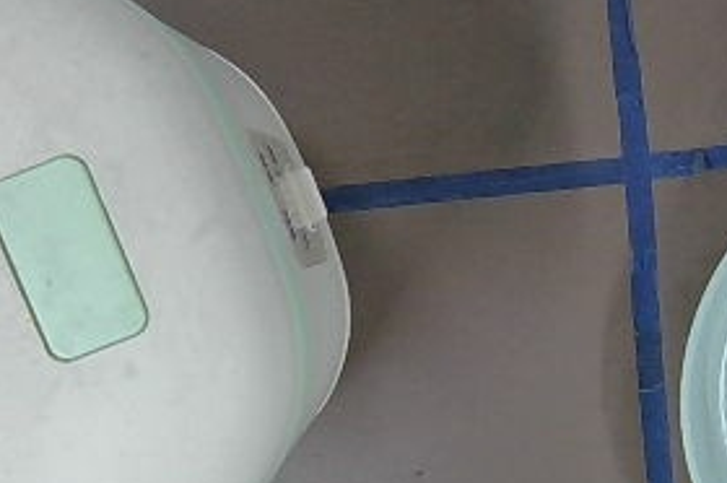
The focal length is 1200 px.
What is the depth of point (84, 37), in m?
0.282
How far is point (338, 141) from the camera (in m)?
0.459
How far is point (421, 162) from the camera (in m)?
0.459
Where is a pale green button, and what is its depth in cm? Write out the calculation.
Position in the image: (50, 216)
Edge pixels: (31, 170), (102, 346)
Size in the image = sqrt((102 - 31)^2 + (346 - 170)^2) = 190 px
Physical size ≈ 4.4 cm
Distance = focal length * physical size / size in the image = 1200 * 4.4 / 190 = 27.8 cm
